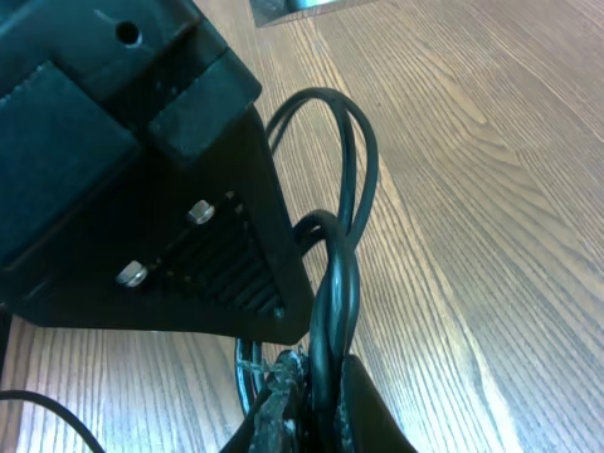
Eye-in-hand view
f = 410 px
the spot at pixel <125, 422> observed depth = 31.0 centimeters
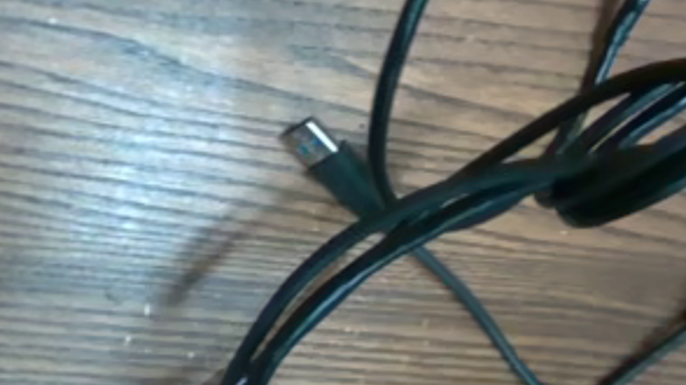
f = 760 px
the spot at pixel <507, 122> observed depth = 27.2 centimeters
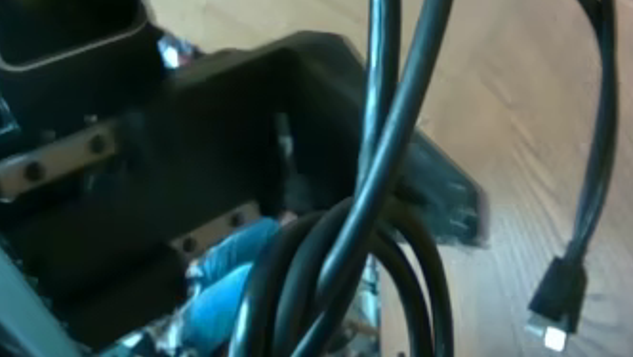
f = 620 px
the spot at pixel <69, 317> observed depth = 17.1 centimeters
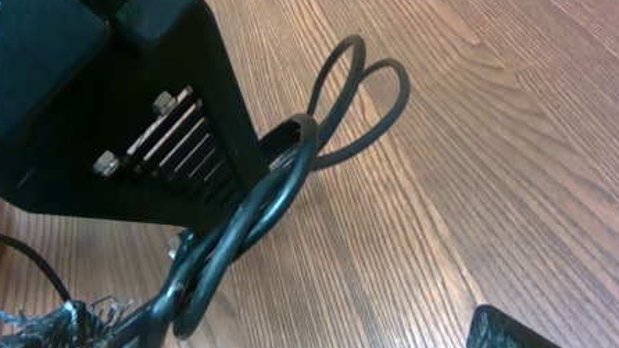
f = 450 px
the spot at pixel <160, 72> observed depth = 10.4 centimeters
